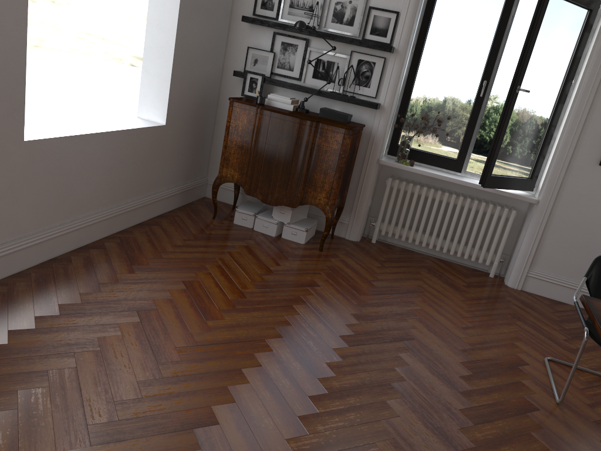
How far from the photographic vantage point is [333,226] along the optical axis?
5.39 m

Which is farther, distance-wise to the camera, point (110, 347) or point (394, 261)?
point (394, 261)

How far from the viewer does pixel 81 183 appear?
3837 mm

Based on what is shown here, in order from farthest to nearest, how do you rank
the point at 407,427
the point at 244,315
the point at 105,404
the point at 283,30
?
the point at 283,30 > the point at 244,315 > the point at 407,427 > the point at 105,404

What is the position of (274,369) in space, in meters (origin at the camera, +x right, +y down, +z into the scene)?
(-0.15, 0.76, 3.01)

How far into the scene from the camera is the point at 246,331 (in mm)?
3336

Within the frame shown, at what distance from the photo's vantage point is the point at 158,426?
239 cm

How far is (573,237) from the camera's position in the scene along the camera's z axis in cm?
489

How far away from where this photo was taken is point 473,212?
17.1 ft

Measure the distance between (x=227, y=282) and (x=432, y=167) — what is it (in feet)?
8.52

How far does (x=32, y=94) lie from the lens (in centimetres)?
1217

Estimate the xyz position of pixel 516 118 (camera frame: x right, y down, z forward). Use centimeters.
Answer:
(192, -105, 462)

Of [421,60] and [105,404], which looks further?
[421,60]

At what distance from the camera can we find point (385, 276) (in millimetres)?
4747

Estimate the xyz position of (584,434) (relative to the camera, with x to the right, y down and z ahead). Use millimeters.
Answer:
(1658, 1150, 3033)

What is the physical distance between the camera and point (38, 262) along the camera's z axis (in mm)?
3615

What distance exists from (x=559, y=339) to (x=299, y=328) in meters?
2.22

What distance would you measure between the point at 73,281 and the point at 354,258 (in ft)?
8.39

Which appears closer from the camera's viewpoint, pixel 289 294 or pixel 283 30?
pixel 289 294

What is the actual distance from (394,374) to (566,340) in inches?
74.0

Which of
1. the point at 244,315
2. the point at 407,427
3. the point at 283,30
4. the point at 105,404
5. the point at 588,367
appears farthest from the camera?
the point at 283,30

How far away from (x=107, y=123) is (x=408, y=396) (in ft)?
10.2

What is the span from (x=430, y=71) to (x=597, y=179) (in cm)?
184
